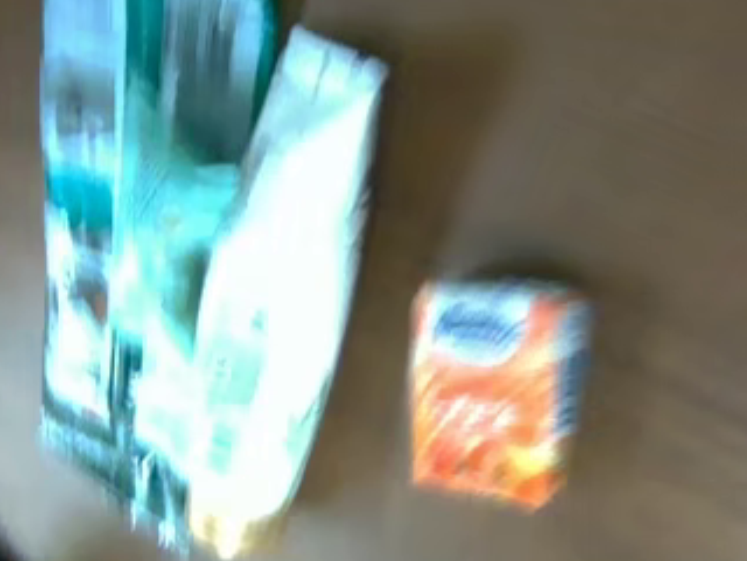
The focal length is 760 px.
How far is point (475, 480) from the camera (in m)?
0.277
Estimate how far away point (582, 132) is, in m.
0.251
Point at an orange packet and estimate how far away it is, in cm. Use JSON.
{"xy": [498, 363], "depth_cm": 25.9}
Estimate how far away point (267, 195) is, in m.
0.286
